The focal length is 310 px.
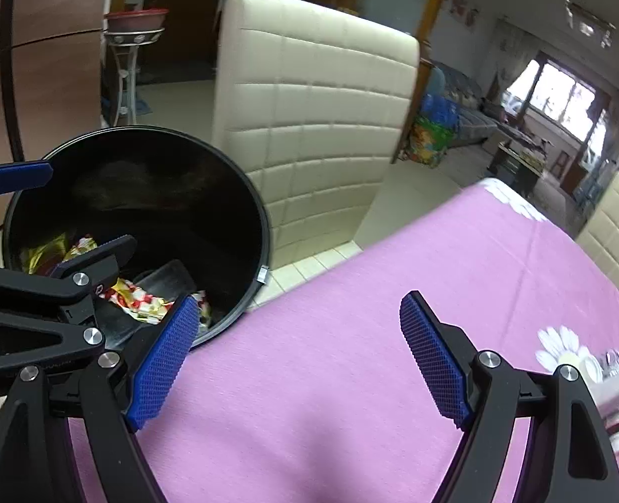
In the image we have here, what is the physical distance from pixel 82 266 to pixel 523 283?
1.350 ft

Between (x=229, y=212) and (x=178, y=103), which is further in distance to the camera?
(x=178, y=103)

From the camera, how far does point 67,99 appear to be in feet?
2.652

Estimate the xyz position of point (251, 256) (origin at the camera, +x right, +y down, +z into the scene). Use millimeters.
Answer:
(-46, 4, 245)

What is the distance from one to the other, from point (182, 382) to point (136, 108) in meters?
2.635

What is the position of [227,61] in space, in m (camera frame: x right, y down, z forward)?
(-0.095, -0.219, 0.301)

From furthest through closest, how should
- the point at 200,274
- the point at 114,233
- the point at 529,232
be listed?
the point at 529,232 > the point at 200,274 > the point at 114,233

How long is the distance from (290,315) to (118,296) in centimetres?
23.1

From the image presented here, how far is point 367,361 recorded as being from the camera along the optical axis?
196 mm

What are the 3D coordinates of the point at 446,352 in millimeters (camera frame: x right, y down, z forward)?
(40, 31, 82)

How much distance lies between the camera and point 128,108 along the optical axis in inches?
52.61

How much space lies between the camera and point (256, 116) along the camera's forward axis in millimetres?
360

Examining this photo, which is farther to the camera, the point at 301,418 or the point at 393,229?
the point at 393,229

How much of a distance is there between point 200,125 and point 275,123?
6.488 ft

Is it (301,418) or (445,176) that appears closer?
(301,418)

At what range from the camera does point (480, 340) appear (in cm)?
23.1

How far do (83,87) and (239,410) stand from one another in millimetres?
1285

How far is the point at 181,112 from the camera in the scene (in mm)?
2160

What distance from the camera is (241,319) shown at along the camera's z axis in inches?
7.75

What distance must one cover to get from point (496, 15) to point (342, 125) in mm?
5651

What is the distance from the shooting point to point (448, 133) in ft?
7.621

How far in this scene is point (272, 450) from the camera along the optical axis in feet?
0.457

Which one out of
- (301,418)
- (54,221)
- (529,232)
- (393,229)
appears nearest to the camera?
(301,418)
